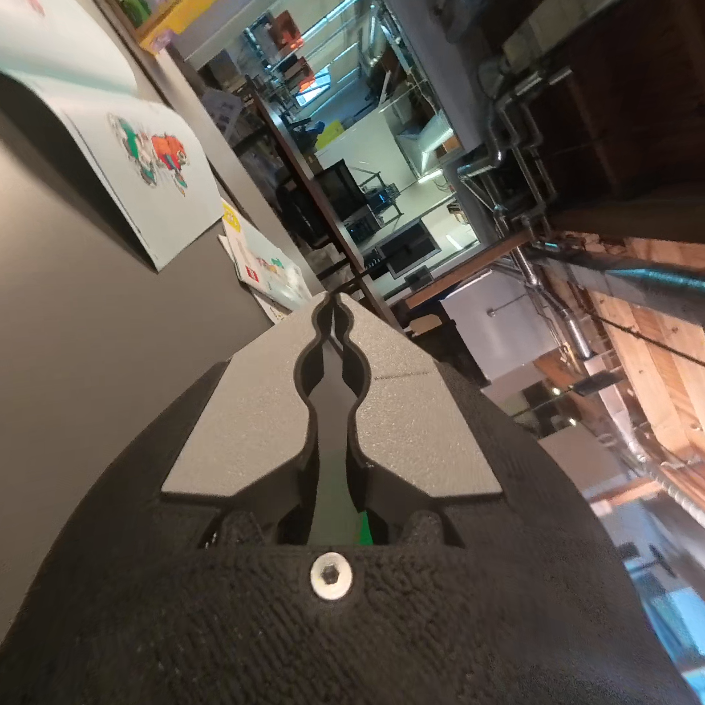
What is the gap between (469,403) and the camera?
0.282ft

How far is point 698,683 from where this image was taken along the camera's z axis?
186.32 inches

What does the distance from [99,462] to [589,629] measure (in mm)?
136

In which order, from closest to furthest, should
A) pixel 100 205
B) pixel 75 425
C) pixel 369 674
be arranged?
pixel 369 674, pixel 75 425, pixel 100 205

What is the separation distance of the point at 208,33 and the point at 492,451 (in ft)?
18.872

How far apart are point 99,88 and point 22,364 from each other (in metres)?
0.241

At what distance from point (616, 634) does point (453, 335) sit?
200.6 cm

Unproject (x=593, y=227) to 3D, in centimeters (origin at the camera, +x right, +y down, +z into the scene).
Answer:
(255.6, -135.1, 386.5)

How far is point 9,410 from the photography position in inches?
4.06

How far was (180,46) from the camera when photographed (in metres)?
4.000

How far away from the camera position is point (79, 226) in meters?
0.163

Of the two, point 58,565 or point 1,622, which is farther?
point 1,622

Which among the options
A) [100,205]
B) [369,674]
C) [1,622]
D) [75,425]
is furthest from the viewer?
[100,205]

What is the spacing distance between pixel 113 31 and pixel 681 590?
24.418 feet

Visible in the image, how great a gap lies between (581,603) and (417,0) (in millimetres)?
5614

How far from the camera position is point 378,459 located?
2.86 inches

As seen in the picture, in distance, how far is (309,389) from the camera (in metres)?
0.108

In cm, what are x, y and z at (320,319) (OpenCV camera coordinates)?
(-1.1, -1.2, 11.8)

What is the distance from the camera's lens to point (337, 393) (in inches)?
15.12

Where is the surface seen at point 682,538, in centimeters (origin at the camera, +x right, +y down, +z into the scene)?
(453.4, 252.1, 539.8)

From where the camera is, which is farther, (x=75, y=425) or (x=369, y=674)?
(x=75, y=425)

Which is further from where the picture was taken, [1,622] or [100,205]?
[100,205]

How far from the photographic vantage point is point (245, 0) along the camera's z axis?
3807 millimetres
